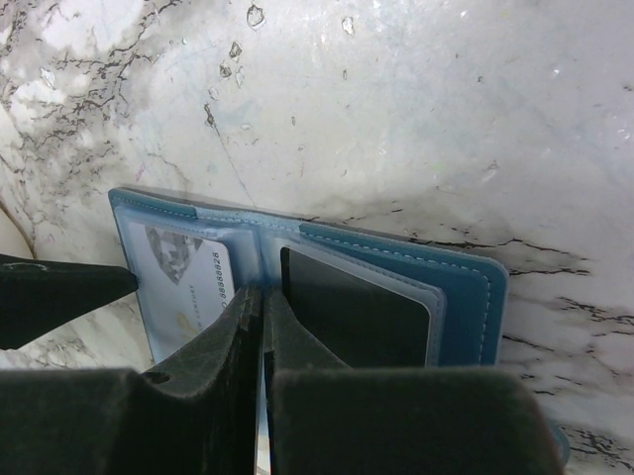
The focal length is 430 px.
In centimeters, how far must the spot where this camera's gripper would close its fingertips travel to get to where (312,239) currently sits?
3.0

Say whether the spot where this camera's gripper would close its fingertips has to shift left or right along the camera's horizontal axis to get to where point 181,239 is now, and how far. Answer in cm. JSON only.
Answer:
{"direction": "left", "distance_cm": 3.0}

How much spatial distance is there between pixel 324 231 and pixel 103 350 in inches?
8.07

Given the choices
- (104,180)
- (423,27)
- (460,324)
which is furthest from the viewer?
(104,180)

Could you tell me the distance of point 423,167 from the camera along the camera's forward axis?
10.7 cm

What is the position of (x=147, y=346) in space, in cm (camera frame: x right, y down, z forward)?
(-9.2, 5.9, 22.4)

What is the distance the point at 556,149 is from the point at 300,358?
66mm

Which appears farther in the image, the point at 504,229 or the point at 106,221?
the point at 106,221

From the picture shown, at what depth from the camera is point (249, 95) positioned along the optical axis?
12.6 cm

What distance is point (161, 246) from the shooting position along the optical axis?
0.159 metres

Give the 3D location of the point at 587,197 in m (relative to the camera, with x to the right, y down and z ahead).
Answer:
(0.054, -0.008, 0.091)

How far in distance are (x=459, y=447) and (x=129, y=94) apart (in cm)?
16.2

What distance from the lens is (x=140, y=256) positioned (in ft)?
0.559

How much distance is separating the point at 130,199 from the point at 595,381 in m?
0.163

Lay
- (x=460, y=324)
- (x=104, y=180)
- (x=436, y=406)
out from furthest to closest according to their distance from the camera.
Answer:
(x=104, y=180) → (x=460, y=324) → (x=436, y=406)

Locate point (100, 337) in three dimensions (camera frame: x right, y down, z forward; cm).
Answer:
(-13.5, 6.3, 25.5)

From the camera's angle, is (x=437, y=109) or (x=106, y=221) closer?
(x=437, y=109)

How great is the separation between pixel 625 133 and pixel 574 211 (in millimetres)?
17

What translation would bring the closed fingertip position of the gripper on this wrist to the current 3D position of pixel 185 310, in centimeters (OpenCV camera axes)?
(-3.4, 0.9, 2.0)

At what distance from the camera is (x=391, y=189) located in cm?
11.3

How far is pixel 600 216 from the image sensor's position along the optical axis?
9.1cm

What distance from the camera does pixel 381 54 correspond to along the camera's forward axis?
0.333ft

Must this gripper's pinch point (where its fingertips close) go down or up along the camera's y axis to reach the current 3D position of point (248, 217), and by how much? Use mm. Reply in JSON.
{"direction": "up", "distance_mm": 26}

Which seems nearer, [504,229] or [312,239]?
[504,229]

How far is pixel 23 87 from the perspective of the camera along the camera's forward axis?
19.3 centimetres

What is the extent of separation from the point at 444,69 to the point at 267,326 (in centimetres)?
7.3

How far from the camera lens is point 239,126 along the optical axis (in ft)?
0.432
